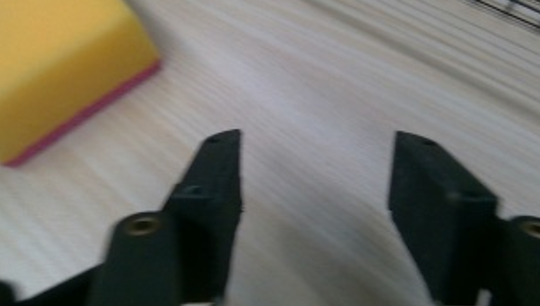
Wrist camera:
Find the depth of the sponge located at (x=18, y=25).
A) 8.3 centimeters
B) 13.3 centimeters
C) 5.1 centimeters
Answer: B
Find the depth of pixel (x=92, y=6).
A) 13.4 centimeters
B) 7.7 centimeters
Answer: A
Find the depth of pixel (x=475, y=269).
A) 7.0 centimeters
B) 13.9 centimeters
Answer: A
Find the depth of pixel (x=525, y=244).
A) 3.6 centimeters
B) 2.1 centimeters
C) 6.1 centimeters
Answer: C
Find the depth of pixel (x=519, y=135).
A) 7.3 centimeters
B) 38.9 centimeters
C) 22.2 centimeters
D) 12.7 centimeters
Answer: D
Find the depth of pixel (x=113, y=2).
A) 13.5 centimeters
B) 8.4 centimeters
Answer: A
